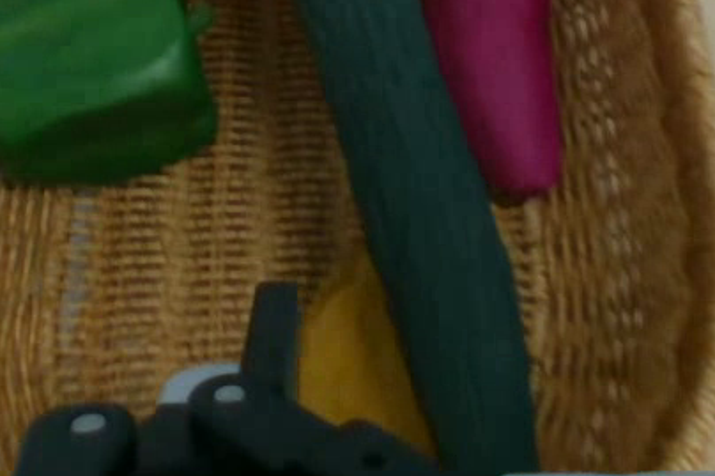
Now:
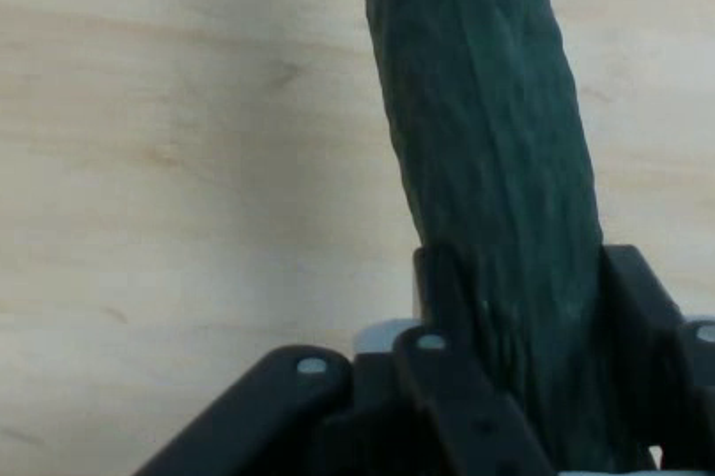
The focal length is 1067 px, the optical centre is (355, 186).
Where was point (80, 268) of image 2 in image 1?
out of view
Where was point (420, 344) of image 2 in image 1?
on the gripper
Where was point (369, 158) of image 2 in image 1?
out of view
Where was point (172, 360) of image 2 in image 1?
out of view
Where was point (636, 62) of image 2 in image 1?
out of view
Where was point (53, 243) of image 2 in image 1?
out of view
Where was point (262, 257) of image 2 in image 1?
out of view
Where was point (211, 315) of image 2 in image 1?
out of view
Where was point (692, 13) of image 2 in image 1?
out of view
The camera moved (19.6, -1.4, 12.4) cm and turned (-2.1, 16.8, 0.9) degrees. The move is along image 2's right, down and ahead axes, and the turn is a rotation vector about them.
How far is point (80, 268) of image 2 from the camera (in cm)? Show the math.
In image 1: out of view, so can't triangulate
Depth by eye ≈ 28.6 cm
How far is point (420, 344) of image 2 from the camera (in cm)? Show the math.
In image 1: it moves with the camera, so can't triangulate
Depth by eye ≈ 14.9 cm
